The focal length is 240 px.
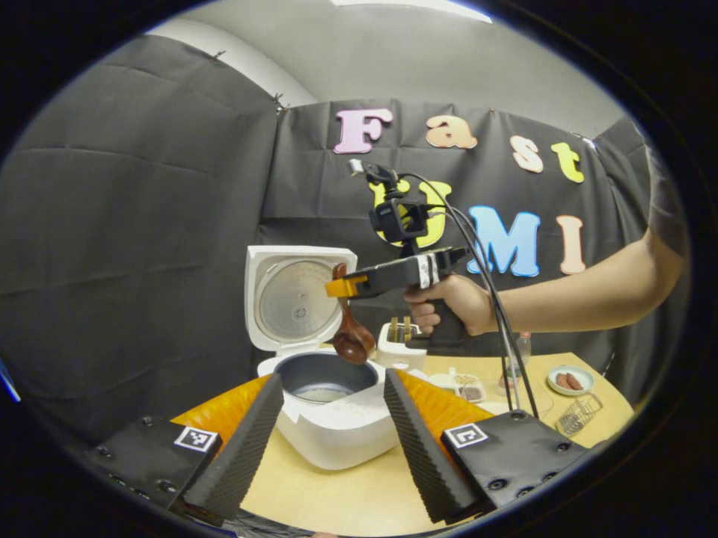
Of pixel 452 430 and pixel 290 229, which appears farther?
pixel 290 229

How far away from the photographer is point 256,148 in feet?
3.14

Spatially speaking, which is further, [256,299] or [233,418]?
[256,299]

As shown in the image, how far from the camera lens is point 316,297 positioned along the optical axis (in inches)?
21.03

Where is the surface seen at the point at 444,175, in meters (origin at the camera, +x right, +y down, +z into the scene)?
(0.402, -0.479, 0.969)

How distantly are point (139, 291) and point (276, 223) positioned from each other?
0.71 meters

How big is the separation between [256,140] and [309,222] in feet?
1.87

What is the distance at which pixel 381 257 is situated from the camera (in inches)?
39.83

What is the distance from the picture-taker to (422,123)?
974 millimetres

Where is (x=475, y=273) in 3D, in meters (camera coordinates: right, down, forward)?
(0.506, 0.017, 0.949)

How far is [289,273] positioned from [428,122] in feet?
3.67

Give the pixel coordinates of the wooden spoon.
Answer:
(352, 340)

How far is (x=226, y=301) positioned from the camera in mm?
875

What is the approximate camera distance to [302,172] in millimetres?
1054

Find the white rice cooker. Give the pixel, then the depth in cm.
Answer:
(339, 433), 25.5 cm

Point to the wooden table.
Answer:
(364, 493)

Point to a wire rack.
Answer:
[577, 415]

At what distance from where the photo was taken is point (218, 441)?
0.06 meters

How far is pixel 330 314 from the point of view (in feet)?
1.92

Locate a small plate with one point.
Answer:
(570, 380)

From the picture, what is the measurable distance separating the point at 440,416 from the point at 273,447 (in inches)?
18.60

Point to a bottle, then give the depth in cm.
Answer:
(523,347), 52.0 cm

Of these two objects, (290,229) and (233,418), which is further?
(290,229)
